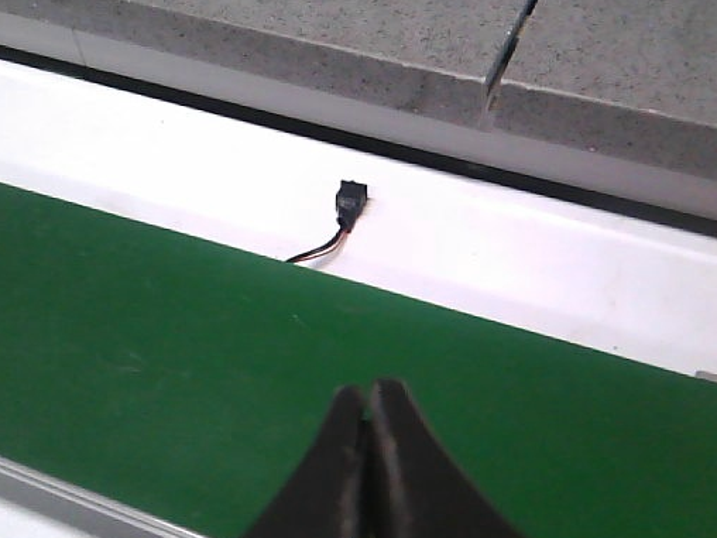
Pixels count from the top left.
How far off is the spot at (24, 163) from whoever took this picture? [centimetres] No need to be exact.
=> 54
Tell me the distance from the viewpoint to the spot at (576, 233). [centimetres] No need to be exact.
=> 49
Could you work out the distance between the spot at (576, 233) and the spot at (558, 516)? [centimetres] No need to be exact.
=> 24
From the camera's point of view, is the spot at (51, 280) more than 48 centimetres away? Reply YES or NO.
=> NO
